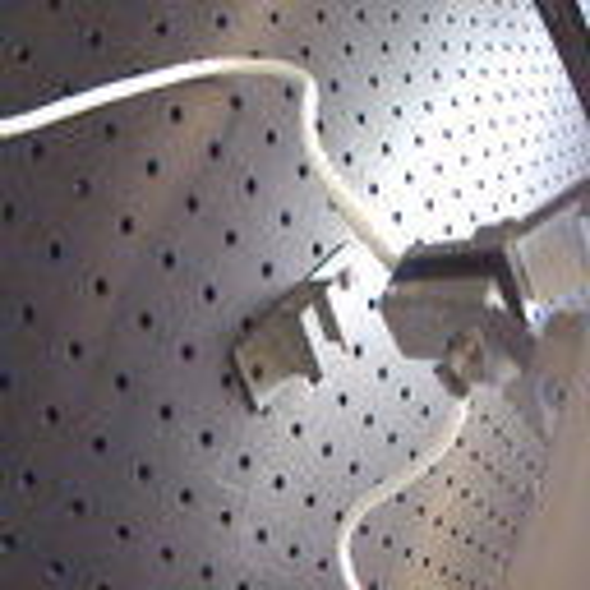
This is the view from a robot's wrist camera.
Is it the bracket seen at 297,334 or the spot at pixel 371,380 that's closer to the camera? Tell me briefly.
That would be the bracket seen at 297,334.
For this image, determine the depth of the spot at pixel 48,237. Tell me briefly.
Close to 0.193 metres.
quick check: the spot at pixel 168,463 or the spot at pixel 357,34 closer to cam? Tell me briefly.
The spot at pixel 168,463 sits closer.
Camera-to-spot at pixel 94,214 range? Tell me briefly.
Maybe 0.206 metres.
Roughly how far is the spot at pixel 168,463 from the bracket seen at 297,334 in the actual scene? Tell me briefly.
roughly 0.081 metres
